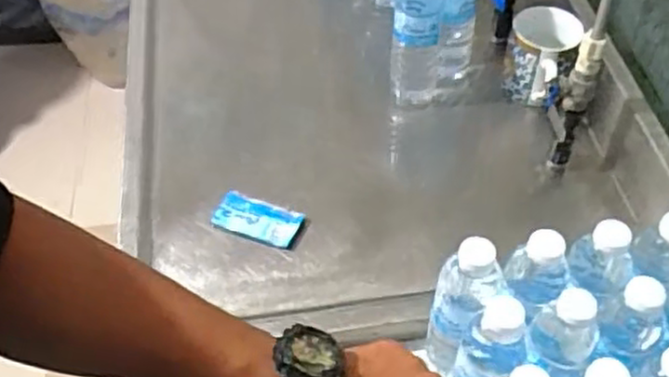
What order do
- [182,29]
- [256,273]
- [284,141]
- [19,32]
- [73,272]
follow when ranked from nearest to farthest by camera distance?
[73,272]
[256,273]
[284,141]
[182,29]
[19,32]

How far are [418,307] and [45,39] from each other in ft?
6.164

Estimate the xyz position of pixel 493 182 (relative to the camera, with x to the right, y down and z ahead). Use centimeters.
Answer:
(19.5, -0.7, 89.4)

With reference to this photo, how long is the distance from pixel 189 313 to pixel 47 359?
0.299ft

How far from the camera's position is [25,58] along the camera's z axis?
222.7 cm

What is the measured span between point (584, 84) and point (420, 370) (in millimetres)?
422

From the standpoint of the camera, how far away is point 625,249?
631 mm

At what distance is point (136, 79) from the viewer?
1014mm

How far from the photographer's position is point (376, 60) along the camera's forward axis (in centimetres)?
110.7

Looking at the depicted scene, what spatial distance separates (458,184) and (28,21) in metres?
1.857

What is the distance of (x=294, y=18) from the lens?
3.967 feet

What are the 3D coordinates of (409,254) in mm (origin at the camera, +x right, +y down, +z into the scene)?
(84, 74, 820)

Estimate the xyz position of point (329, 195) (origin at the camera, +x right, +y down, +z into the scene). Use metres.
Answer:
(-0.005, 0.009, 0.884)

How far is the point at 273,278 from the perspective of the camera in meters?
0.804

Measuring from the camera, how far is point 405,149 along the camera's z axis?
3.094ft

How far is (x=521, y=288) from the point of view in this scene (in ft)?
2.106

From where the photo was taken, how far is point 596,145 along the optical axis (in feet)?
3.043

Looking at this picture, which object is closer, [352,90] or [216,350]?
[216,350]

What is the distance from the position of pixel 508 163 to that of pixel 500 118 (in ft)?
0.231

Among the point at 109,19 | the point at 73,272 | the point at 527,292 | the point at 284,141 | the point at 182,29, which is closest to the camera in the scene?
the point at 73,272

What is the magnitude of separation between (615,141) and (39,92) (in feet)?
5.835

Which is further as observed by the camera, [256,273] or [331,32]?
[331,32]

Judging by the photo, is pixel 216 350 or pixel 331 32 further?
pixel 331 32
